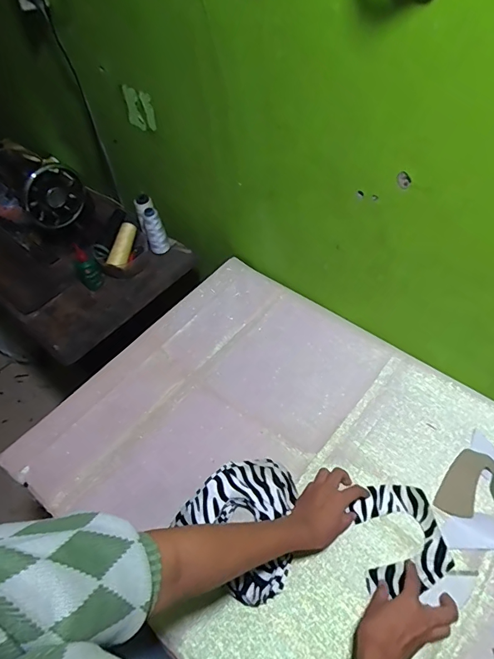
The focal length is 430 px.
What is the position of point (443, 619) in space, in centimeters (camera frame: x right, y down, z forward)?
(23.8, 35.1, 52.8)

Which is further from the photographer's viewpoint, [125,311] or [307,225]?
[125,311]

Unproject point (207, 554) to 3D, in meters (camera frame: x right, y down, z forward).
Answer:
(-0.038, 0.213, 0.412)

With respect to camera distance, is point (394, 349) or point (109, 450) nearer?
point (109, 450)

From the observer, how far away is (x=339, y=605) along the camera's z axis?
0.588 meters

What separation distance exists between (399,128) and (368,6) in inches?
5.36

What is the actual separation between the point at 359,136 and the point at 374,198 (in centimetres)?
9.1

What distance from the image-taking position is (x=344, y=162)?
65.6 cm

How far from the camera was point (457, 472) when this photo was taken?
0.673m

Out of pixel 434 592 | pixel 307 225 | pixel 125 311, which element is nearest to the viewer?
pixel 434 592

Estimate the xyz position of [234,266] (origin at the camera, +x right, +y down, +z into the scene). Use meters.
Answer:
(-0.029, -0.146, 1.004)

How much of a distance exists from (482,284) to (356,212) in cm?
21.4

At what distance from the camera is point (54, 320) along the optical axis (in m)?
0.946

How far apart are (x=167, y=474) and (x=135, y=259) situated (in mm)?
514

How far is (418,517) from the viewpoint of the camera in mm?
639

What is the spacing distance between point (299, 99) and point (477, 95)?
0.858ft

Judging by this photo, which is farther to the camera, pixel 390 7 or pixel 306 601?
pixel 306 601

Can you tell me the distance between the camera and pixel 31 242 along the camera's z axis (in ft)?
3.643

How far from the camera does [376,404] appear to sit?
2.492ft

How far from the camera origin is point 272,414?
2.526ft

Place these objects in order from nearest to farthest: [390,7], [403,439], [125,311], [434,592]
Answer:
[390,7]
[434,592]
[403,439]
[125,311]

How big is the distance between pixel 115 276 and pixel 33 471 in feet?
1.495

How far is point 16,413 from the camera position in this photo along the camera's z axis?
1716 millimetres
